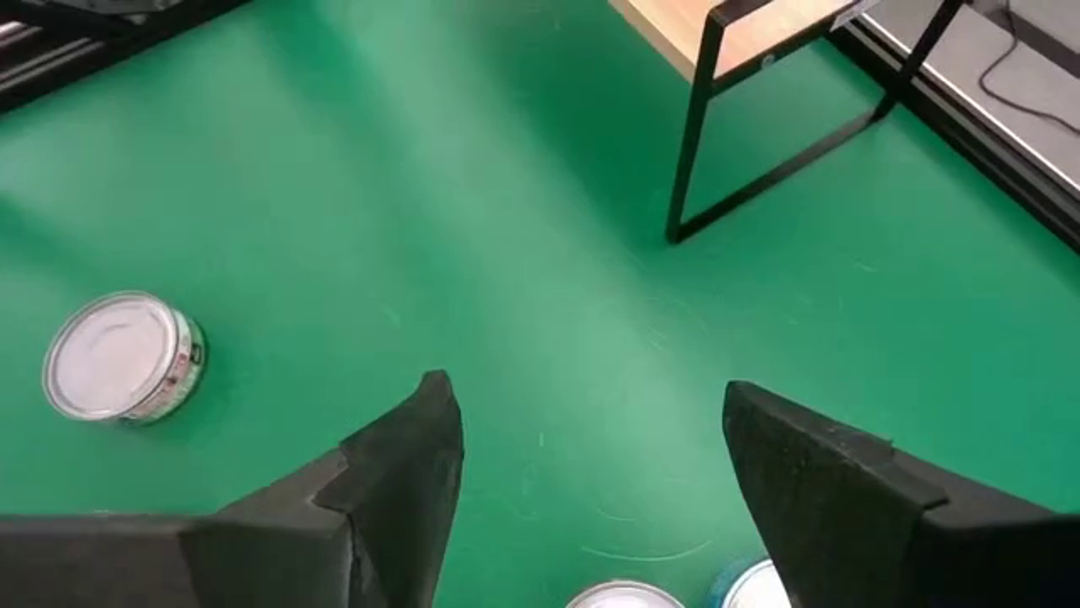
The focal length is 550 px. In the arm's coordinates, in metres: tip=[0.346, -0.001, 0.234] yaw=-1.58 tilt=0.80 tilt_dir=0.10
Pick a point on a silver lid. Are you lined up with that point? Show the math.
Silver lid: pixel (110, 355)
Going straight down, the gripper lands at: (610, 507)
Offset right in the picture ≈ -0.314 m
Offset up in the picture ≈ 0.088 m
Picture right, in the arm's axes = (cos(yaw), sin(yaw)) = (cos(-1.58), sin(-1.58)) = (-0.009, -1.000)
Picture up, in the arm's axes = (-sin(yaw), cos(yaw)) = (1.000, -0.009)
Move = offset right · picture right + offset up · picture up = -0.314 · (-0.009, -1.000) + 0.088 · (1.000, -0.009) = (0.091, 0.313) m
Goal = tip + move = (0.346, -0.001) + (0.091, 0.313) = (0.437, 0.312) m
Distance to move = √(0.091² + 0.313²) = 0.326 m
Lined up (within 0.02 m)? 0.326 ≥ 0.02, so no
